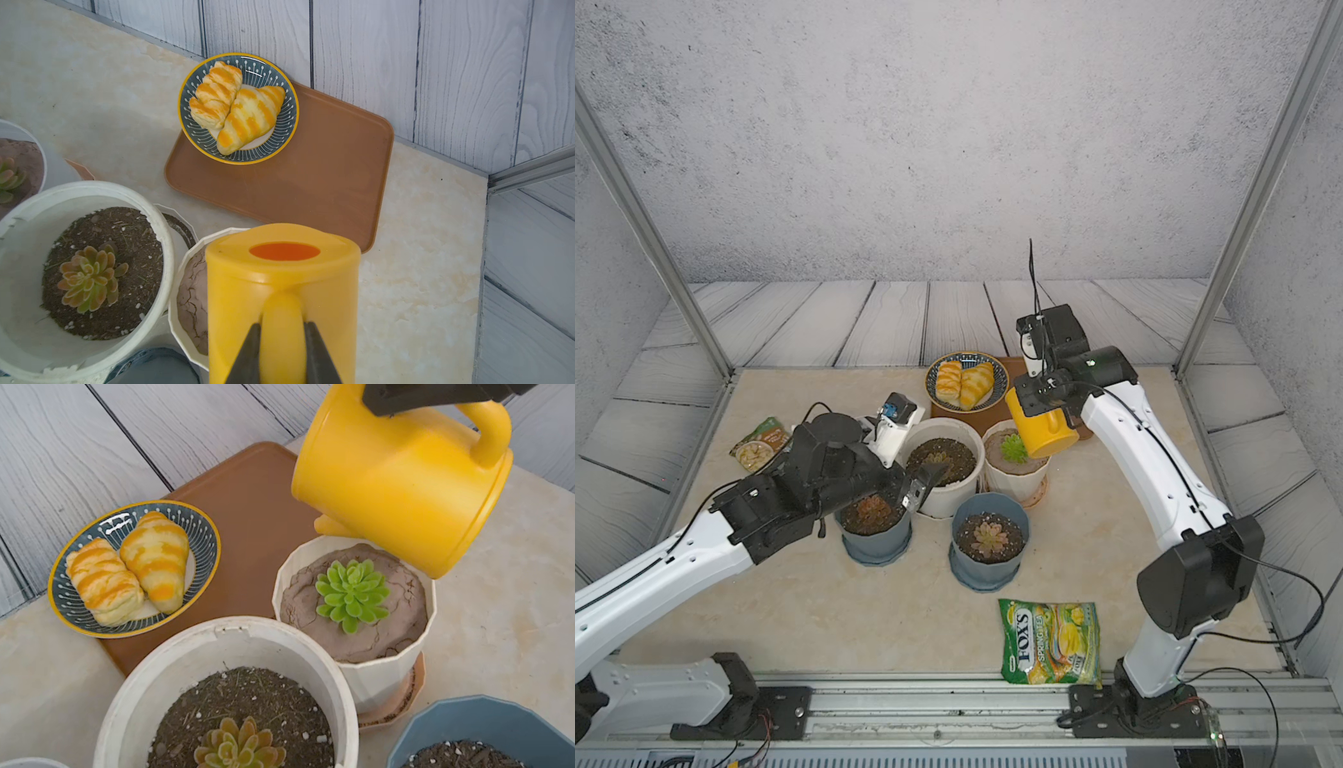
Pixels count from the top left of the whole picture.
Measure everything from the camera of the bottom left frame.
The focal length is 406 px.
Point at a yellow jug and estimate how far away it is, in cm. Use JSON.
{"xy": [398, 495], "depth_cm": 24.4}
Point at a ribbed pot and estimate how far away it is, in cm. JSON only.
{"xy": [372, 690], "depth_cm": 32.9}
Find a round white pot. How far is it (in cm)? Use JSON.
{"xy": [121, 716], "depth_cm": 27.3}
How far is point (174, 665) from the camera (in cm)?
29.9
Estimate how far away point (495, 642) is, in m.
0.44
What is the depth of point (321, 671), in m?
0.28
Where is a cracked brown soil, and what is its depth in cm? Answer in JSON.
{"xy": [392, 627], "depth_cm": 33.4}
